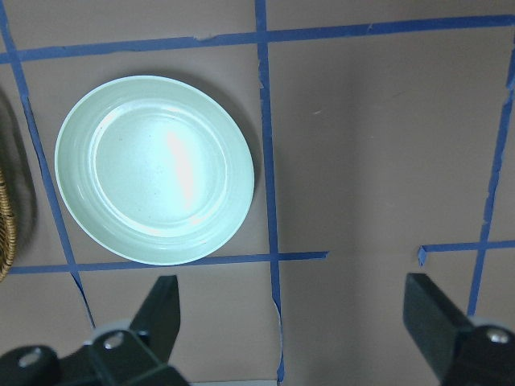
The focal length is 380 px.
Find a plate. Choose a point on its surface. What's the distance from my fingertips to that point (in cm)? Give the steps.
Where the fingertips would meet: at (290, 283), depth ≈ 15.9 cm
Plate: at (153, 169), depth ≈ 39.1 cm
Forward = object depth − fingertip depth = 39.1 − 15.9 = 23.2 cm
Right of the fingertips ≈ -12.6 cm
Down from the fingertips ≈ -6.2 cm
Total distance = √(forward² + right² + down²) = √(23.2² + (-12.6)² + (-6.2)²) = 27.1 cm
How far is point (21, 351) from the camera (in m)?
0.09
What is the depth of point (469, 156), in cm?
39.0
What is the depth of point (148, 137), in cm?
37.8
